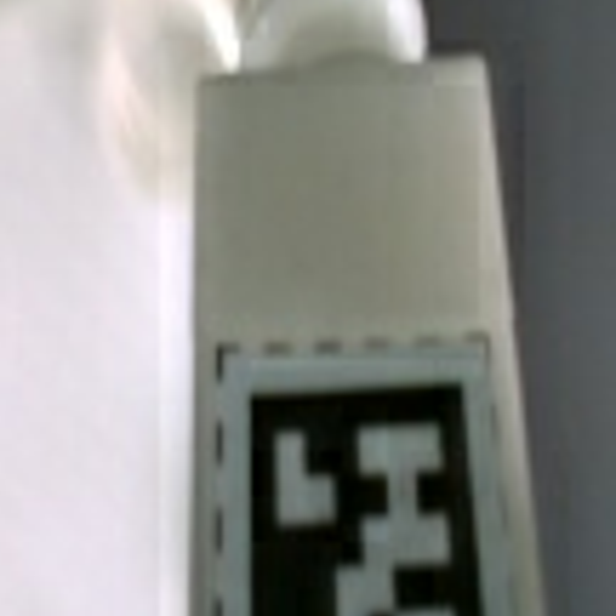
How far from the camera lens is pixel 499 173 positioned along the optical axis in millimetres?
244

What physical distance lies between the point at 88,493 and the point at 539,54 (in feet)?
0.46

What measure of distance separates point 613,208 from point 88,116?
5.63 inches

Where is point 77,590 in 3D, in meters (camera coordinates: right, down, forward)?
(-0.067, 0.046, 0.261)

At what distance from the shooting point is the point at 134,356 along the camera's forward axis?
0.784ft

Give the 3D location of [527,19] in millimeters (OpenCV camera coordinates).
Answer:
(56, -41, 230)

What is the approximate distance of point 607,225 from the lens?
25.4 cm

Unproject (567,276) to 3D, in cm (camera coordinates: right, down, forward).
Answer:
(7.4, -0.5, 25.8)

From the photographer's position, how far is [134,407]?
0.24 m

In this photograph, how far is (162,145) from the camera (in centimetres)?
19.8

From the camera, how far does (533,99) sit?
0.780ft

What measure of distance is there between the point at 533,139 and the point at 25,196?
0.13 metres

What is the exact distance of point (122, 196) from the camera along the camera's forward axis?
22.4 centimetres

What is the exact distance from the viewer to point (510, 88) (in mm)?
236

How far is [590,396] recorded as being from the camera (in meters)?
0.27
